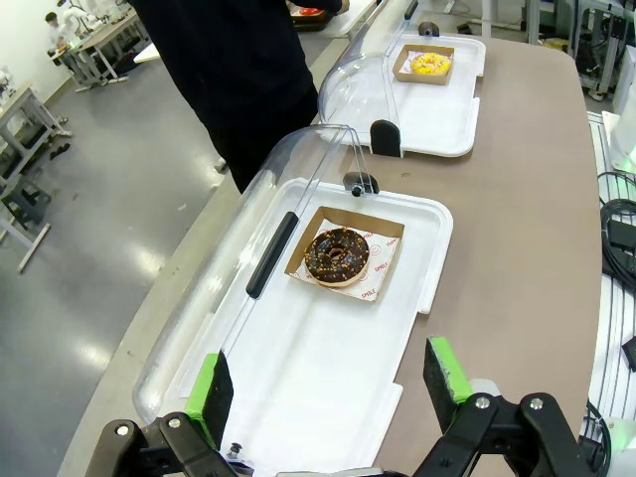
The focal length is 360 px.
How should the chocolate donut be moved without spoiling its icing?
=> Lift it by its cardboard box rather than touching the icing.
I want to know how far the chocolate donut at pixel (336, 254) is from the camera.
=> About 51.6 cm
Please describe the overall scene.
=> Donuts in small cardboard boxes rest on white trays with clear, curved covers, arranged along a brown table. A person in dark clothing stands beside the table, and two black gripper fingers with green parts are visible in the foreground. Other workbenches and equipment can be seen on the grey floor in the background.
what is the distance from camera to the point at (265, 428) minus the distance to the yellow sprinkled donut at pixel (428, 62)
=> About -30.6 cm
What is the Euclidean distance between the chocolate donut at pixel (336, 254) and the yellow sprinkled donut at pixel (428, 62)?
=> About 53.6 cm
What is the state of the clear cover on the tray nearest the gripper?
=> It is open.
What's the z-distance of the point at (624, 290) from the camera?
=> About 51.6 cm
